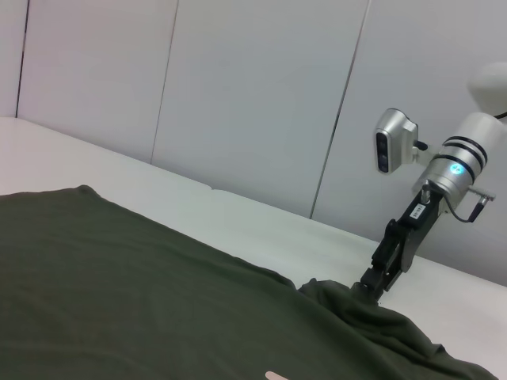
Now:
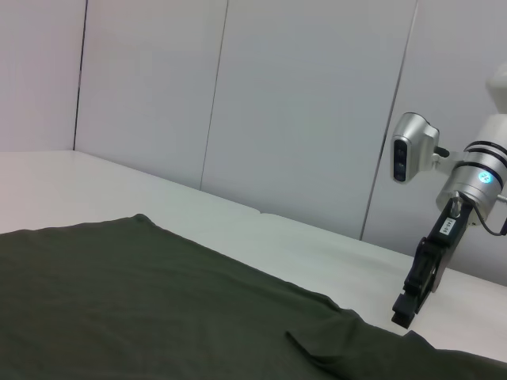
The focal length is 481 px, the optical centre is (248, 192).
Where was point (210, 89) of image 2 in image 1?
[163, 59]
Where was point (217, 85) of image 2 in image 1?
[171, 55]
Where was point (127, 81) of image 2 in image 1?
[75, 47]
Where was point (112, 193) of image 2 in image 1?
[56, 163]
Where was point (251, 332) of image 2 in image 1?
[195, 306]
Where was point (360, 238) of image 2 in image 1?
[311, 217]
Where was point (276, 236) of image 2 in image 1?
[227, 212]
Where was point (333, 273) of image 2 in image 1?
[281, 249]
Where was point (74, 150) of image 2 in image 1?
[16, 117]
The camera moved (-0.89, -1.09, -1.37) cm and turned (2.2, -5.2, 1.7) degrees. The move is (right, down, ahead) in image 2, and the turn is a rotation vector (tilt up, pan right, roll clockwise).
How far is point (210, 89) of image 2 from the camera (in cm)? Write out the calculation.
In image 1: (163, 59)
Lens distortion: small
Without the rotation = (163, 59) rotated by (-2.2, 5.2, -1.7) degrees = (204, 82)
Parallax in y = 82 - 89 = -7 px, too small to triangulate
Depth by eye: about 101.0 cm
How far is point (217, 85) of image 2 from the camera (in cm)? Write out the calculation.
In image 1: (171, 55)
Lens distortion: small
Without the rotation = (171, 55) rotated by (-2.2, 5.2, -1.7) degrees = (212, 78)
Parallax in y = 78 - 85 = -7 px, too small to triangulate
Depth by eye: about 100.1 cm
